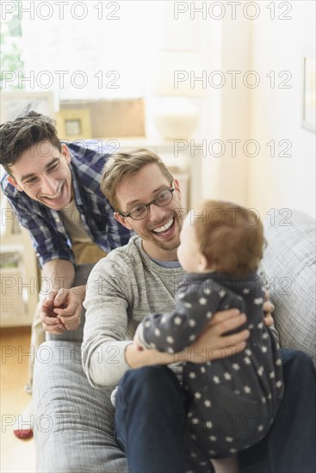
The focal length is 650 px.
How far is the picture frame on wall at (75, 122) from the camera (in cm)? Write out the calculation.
Edge pixels: (56, 124), (91, 124)
True size: about 21.9 cm
Size in pixels = 91 - 56 = 35 px
Distance = focal length * true size / size in pixels = 650 * 21.9 / 35 = 406.7 cm
